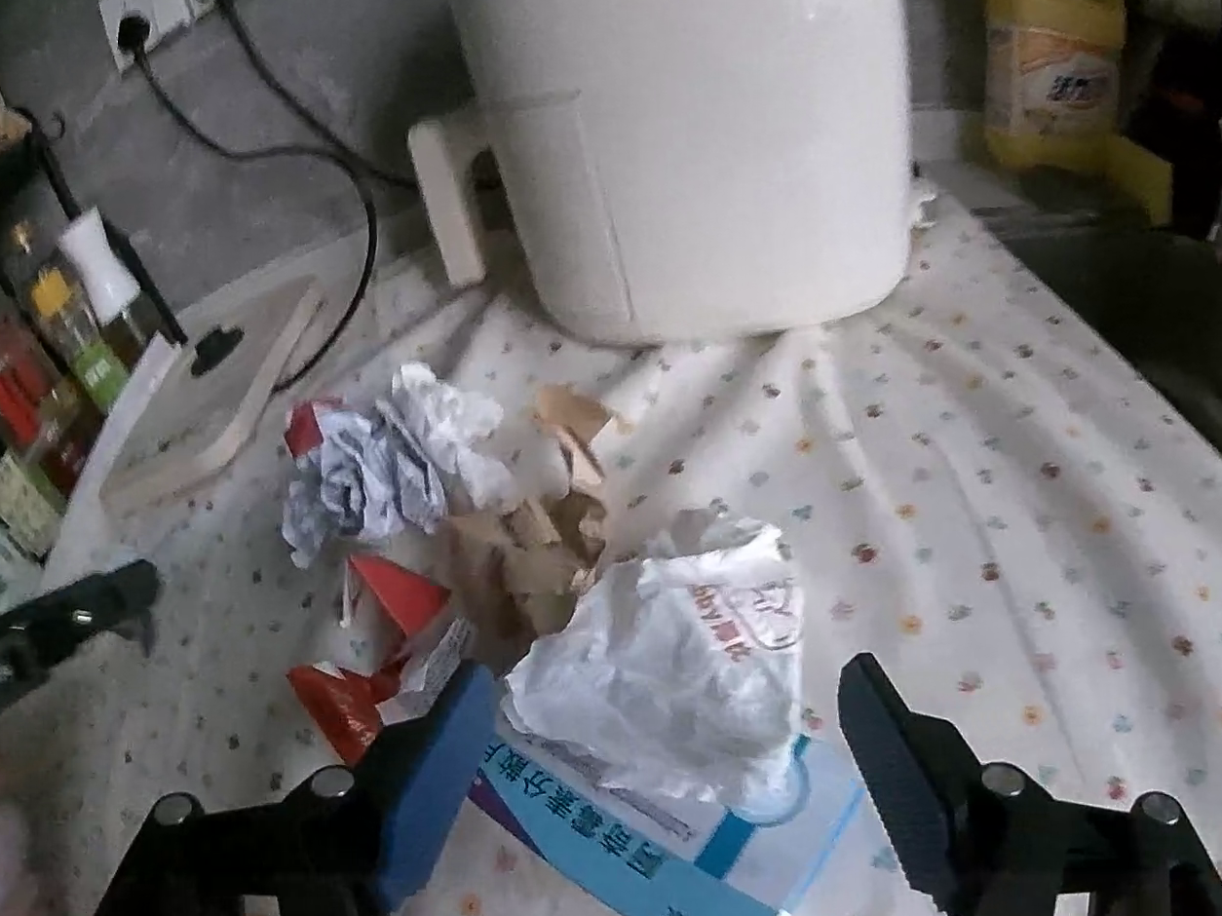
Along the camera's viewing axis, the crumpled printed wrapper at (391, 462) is 204 millimetres out.
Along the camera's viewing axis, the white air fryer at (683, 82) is 183 millimetres out.
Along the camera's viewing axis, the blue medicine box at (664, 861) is 125 millimetres out.
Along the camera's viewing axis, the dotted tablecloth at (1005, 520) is 194 millimetres out.
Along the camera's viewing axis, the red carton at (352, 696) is 164 millimetres out.
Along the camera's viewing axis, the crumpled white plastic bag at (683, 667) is 151 millimetres out.
